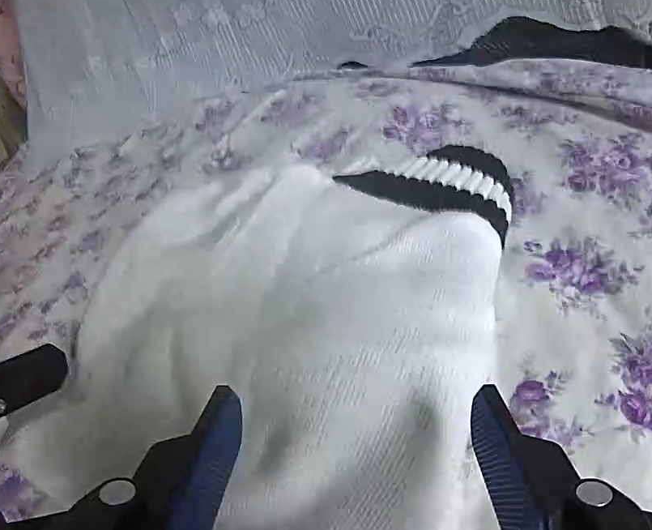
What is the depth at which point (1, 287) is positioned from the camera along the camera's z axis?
416 mm

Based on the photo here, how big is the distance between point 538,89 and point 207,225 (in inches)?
11.47

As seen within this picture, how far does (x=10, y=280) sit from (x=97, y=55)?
0.505 m

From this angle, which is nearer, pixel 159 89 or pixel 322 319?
pixel 322 319

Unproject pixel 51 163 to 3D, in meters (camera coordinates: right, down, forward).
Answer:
(-0.478, -0.175, 0.760)

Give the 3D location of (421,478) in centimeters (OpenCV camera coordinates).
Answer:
(2.7, 6.3, 13.5)

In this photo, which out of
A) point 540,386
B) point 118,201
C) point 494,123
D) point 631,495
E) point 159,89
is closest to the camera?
point 631,495

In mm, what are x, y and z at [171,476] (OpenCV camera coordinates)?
(-29, 38, 83)

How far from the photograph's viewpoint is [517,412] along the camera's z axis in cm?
16.7

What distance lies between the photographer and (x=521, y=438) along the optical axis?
0.300ft

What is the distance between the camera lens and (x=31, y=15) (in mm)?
755

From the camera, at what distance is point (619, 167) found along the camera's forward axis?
27.5cm

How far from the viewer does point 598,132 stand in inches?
12.10

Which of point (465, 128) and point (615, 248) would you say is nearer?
point (615, 248)

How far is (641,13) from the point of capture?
394mm

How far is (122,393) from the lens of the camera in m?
0.179

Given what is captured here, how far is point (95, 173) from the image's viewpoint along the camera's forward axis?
2.098 ft

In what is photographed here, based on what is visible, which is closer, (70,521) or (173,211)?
(70,521)

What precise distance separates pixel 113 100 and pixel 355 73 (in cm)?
46.2

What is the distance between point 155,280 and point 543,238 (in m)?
0.200

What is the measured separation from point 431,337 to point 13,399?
5.82 inches

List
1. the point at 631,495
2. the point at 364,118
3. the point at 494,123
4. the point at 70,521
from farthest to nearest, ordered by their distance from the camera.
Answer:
the point at 364,118
the point at 494,123
the point at 631,495
the point at 70,521

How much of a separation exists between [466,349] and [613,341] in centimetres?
6.8
